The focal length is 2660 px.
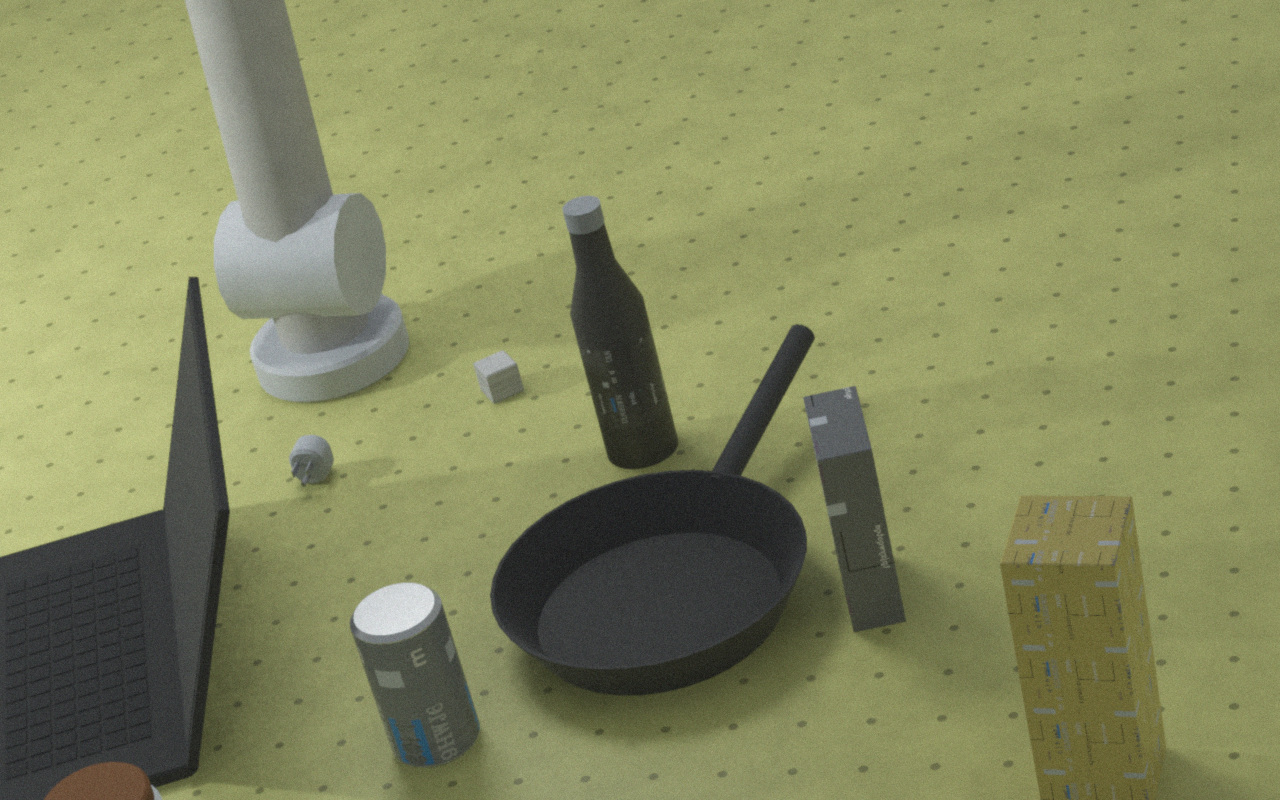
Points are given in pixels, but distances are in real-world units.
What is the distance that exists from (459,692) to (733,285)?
2.038ft

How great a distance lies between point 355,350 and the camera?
234.9 centimetres

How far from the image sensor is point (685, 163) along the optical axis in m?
2.59

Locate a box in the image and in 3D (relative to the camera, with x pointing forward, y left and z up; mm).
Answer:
(855, 508), at (1865, -151, -76)

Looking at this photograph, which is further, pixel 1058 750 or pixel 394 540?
pixel 394 540

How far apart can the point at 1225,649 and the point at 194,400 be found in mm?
790

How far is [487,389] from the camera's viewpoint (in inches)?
90.16

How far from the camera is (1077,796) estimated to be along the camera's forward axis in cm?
170.6

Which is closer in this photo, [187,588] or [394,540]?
[187,588]

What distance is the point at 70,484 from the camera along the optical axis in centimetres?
232.9

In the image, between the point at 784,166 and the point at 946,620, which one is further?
the point at 784,166

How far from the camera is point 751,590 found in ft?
6.51

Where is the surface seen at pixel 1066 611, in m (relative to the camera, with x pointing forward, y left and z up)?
(1.622, -0.260, -0.129)

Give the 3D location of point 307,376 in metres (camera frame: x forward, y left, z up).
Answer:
(2.338, 0.292, 0.021)

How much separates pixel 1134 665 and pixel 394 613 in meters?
0.52

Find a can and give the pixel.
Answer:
(415, 675)

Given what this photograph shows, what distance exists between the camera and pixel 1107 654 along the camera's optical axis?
5.353 ft

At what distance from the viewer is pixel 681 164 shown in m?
2.59

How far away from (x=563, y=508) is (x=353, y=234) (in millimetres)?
397
